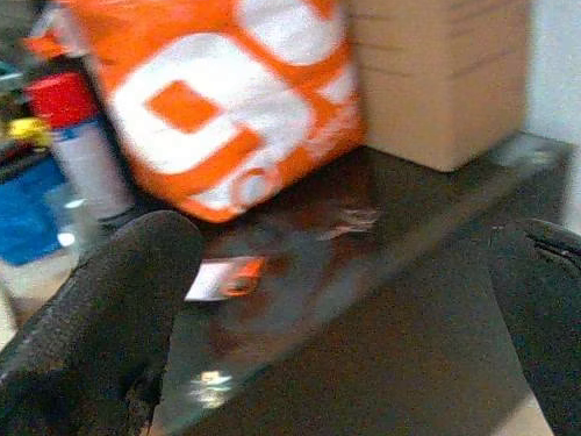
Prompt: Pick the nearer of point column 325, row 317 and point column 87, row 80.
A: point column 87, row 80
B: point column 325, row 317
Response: B

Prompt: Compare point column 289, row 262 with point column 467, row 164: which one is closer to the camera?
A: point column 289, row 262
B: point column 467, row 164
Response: A

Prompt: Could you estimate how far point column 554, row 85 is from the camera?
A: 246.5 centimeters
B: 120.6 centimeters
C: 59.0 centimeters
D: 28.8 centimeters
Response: C

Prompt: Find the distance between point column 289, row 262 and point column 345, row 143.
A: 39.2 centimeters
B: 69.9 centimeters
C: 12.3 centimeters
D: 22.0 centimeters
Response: D

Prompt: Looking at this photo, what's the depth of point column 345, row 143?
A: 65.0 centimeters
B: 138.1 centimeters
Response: A

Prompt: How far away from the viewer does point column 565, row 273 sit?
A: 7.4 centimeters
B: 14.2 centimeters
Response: A

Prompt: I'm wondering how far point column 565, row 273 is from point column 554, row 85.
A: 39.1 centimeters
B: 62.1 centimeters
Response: B

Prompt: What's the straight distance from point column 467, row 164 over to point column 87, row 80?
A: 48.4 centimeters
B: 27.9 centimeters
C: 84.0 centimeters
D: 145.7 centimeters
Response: A

